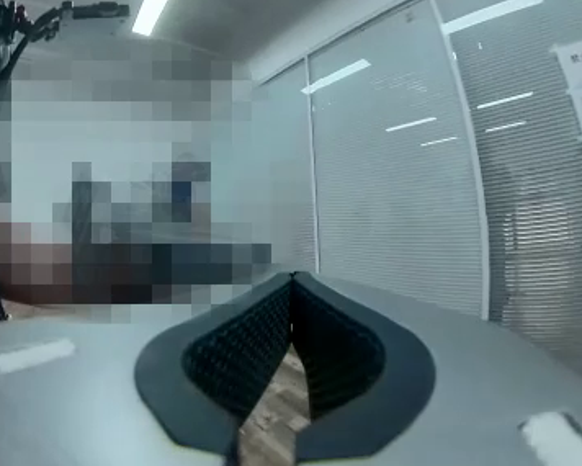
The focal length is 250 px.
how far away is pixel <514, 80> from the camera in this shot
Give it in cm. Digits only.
76.5
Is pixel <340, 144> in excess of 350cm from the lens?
no
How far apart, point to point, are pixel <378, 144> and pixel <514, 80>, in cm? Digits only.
82.6
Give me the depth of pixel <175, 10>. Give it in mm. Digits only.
1974
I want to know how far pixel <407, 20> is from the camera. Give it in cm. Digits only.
103.3
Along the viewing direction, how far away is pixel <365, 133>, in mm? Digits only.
1418
